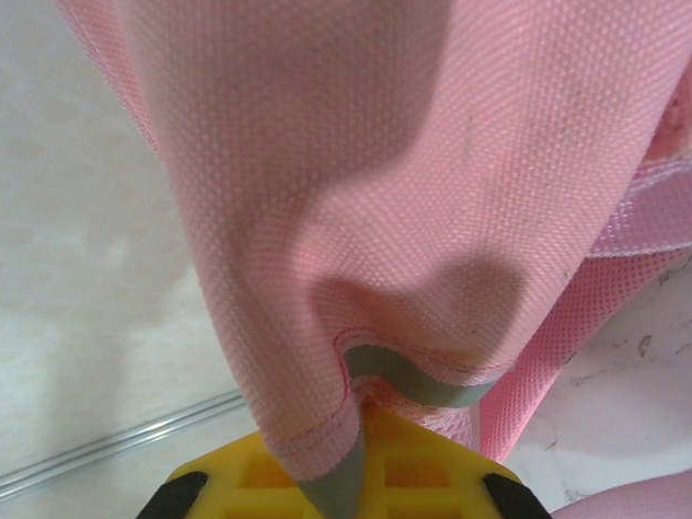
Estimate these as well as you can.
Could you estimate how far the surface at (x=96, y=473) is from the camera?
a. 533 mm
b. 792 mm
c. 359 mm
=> b
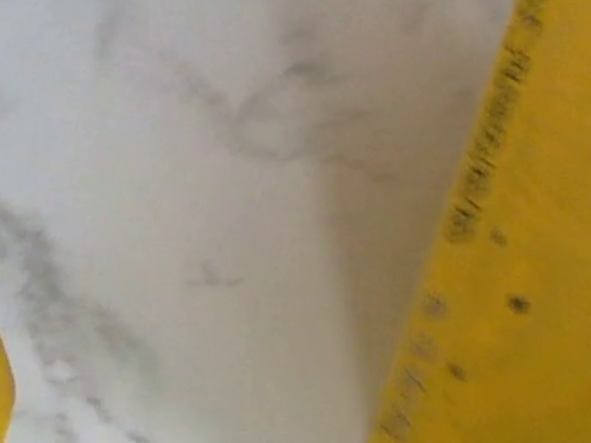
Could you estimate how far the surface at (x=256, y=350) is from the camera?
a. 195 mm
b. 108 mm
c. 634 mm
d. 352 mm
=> a
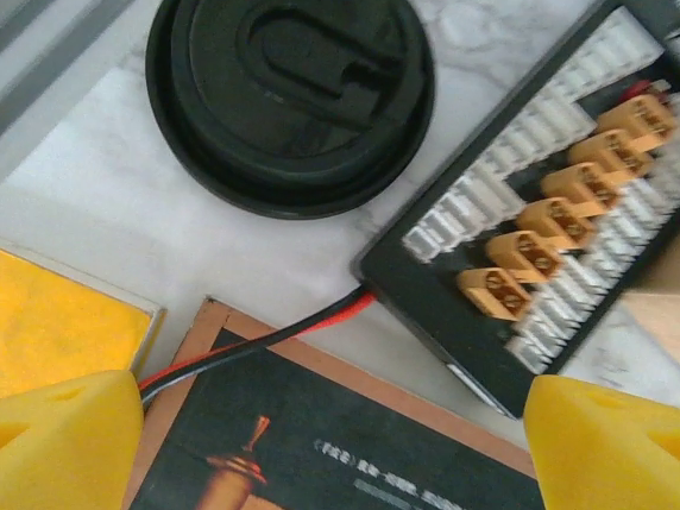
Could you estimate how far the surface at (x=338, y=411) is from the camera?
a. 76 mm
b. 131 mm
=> b
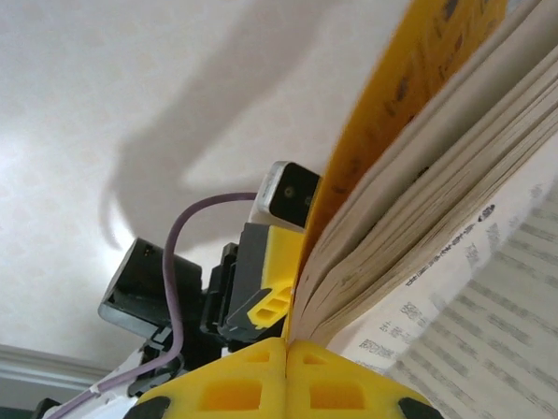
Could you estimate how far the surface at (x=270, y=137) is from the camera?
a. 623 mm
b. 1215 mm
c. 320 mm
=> a
